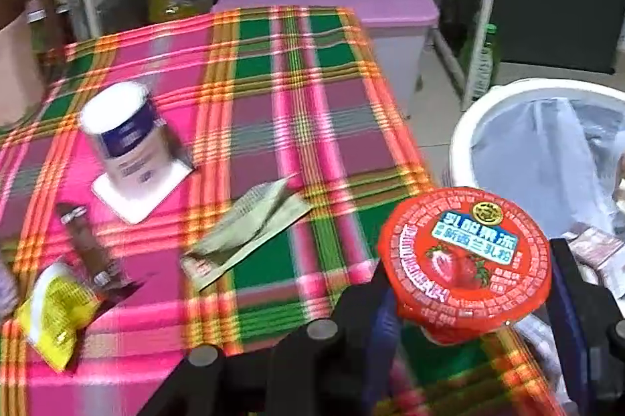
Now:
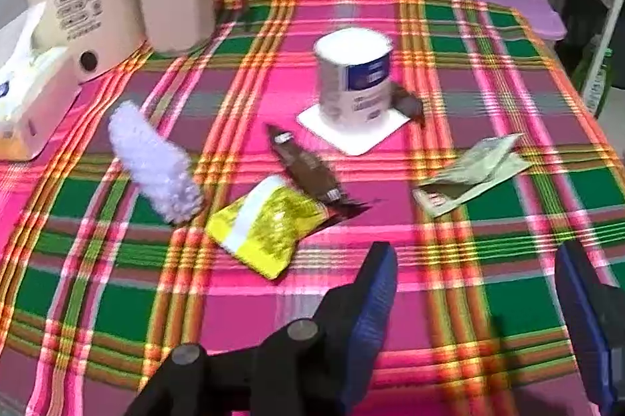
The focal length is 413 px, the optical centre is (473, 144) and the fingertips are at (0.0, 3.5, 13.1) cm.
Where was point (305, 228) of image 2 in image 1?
[86, 315]
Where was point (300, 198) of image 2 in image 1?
[71, 288]
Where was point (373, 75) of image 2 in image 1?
[126, 138]
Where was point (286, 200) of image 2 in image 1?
[57, 292]
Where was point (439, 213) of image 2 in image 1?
[205, 284]
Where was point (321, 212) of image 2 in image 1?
[90, 299]
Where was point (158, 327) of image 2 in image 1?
out of view
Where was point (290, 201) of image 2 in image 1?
[61, 293]
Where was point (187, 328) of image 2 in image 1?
out of view
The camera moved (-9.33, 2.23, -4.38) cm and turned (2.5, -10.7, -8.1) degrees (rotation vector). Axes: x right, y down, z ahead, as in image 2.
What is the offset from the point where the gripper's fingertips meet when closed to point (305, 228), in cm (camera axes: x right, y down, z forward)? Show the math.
In image 1: (86, 315)
Lens distortion: too large to triangulate
Estimated depth ≈ 19.6 cm
Right of the camera ≈ -8.6 cm
Down from the camera ≈ 4.3 cm
From the fingertips = (right, down, depth) - fingertips = (-8.6, 4.3, 19.6) - (0.0, 3.5, 13.1) = (-8.6, 0.8, 6.5) cm
Between the fingers? no
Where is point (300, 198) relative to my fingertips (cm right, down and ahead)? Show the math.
In image 1: (71, 288)
Lens distortion: too large to triangulate
Estimated depth ≈ 19.2 cm
Right of the camera ≈ -8.6 cm
Down from the camera ≈ 2.7 cm
From the fingertips = (right, down, depth) - fingertips = (-8.6, 2.7, 19.2) - (0.0, 3.5, 13.1) = (-8.6, -0.8, 6.1) cm
Between the fingers? no
